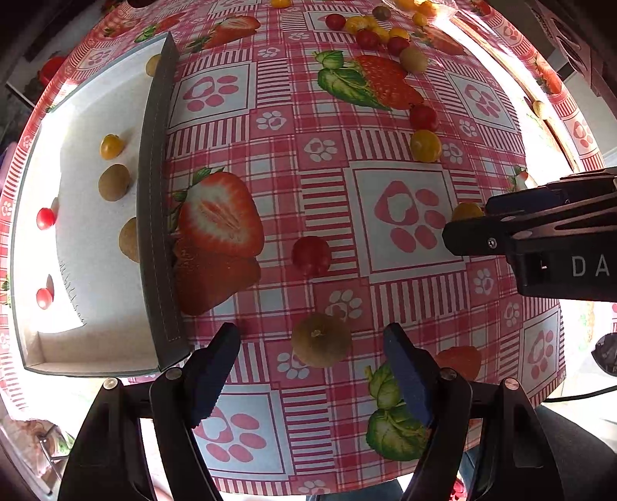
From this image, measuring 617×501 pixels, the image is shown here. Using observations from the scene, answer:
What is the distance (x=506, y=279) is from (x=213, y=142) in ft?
0.735

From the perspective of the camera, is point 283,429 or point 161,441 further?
point 283,429

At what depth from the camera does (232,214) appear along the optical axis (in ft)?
0.422

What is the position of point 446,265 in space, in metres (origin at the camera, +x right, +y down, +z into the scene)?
(0.082, 0.001, 0.128)

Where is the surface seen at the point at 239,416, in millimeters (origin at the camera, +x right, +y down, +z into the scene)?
(-42, 90, 114)

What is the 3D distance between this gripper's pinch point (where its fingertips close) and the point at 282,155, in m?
0.101

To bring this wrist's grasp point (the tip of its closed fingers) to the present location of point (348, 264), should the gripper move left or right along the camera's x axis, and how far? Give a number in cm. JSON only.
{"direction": "right", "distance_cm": 2.0}

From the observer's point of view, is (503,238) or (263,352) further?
(263,352)

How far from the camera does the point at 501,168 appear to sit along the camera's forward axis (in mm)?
139

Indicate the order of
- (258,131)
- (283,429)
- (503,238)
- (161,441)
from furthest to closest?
1. (258,131)
2. (283,429)
3. (503,238)
4. (161,441)

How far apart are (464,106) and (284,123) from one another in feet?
0.536

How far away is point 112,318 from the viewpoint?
11.4 centimetres

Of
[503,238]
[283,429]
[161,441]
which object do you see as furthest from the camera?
[283,429]

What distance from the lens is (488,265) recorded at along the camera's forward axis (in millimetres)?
129

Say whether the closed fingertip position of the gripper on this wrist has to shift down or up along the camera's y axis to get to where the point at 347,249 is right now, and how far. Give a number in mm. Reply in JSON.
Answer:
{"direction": "up", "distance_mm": 42}

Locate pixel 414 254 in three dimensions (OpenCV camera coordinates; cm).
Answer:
(5.9, -0.5, 12.8)

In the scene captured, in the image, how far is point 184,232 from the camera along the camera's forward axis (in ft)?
0.416

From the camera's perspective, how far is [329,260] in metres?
0.115

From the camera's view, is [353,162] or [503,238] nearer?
[503,238]

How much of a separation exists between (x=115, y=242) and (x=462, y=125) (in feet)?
0.900

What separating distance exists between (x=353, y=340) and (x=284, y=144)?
12.2 cm

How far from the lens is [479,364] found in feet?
0.395

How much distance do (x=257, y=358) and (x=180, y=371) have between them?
53 mm

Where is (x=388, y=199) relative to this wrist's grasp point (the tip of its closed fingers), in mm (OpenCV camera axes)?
(46, -72, 1)

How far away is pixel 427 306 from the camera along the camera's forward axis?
12.5 centimetres

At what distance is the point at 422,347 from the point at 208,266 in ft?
0.429

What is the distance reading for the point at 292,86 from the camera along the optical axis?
14.1cm
